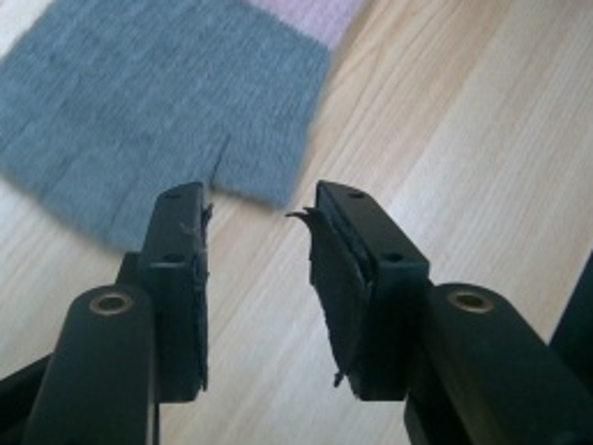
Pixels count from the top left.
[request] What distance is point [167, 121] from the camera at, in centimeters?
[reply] about 17.4 cm
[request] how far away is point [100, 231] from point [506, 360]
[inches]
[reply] about 5.2 in
